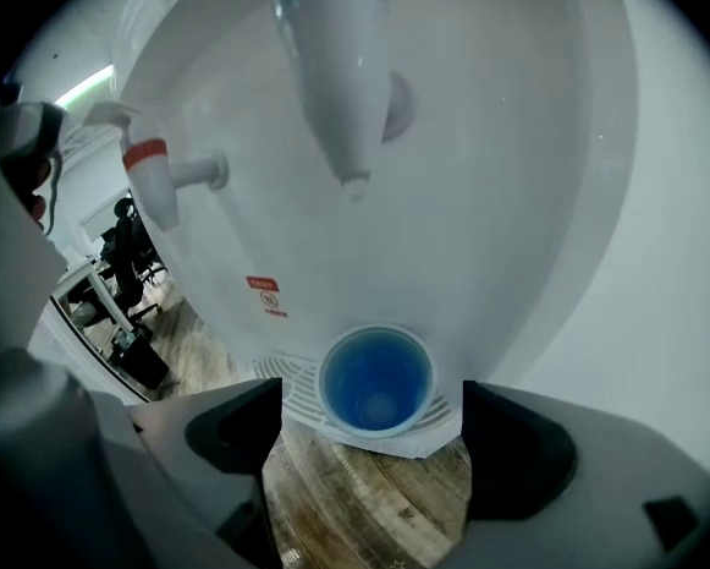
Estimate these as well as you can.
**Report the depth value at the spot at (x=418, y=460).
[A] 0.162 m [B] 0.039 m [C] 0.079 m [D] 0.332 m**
D

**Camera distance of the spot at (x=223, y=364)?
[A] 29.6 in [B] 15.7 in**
A

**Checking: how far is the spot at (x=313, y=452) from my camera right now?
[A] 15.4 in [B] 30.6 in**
A

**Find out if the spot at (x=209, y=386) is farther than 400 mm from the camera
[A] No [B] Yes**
B

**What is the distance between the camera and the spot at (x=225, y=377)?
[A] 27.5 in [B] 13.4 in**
A

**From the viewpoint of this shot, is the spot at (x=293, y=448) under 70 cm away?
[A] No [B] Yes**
B

